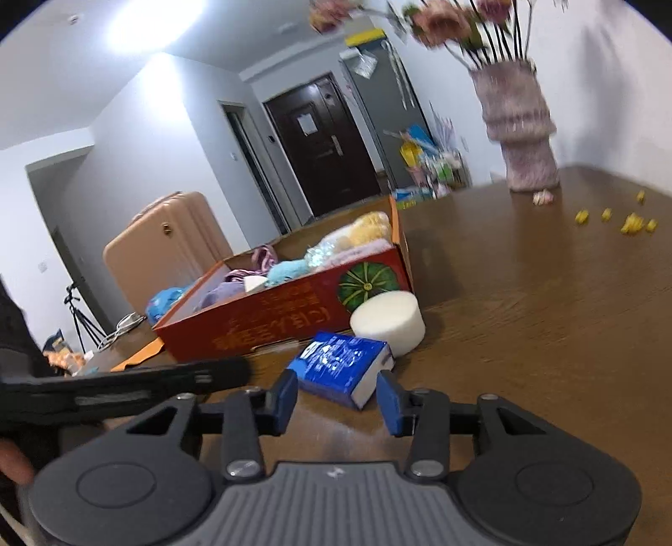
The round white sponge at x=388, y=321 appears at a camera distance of 0.25 m.
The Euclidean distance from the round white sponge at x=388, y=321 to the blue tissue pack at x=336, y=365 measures 0.05 m.
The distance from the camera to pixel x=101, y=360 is 0.65 m.
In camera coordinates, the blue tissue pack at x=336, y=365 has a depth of 0.23 m.
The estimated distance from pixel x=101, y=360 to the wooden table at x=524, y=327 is 0.90 m.
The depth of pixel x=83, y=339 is 2.08 m.
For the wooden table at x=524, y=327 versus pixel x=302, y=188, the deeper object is pixel x=302, y=188.
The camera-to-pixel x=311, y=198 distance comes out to 4.83 m.
